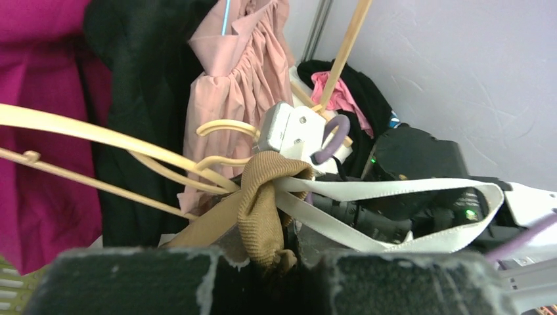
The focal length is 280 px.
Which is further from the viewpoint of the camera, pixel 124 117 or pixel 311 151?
pixel 124 117

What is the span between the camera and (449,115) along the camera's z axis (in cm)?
71.9

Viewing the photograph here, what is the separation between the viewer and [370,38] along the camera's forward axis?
31.25 inches

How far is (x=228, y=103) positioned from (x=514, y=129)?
645 millimetres

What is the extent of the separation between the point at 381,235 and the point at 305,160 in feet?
0.38

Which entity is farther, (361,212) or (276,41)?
(276,41)

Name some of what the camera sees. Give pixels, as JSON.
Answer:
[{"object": "skirt", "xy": [259, 209]}]

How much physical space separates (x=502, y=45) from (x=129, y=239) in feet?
2.48

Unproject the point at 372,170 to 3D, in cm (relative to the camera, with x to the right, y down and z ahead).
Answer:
(6.5, 0.9, 20.6)

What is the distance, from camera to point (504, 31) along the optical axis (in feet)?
1.85

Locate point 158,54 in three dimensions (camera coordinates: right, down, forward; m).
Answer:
(-0.116, -0.098, 0.263)

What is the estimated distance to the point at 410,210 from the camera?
215 mm

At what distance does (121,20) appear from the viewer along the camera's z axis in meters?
0.23

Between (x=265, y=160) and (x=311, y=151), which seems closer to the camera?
(x=265, y=160)

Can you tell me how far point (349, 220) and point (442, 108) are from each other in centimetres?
61.5

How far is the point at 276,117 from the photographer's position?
0.20 m

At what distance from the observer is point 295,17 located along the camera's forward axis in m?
0.82

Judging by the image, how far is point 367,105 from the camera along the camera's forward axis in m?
0.80
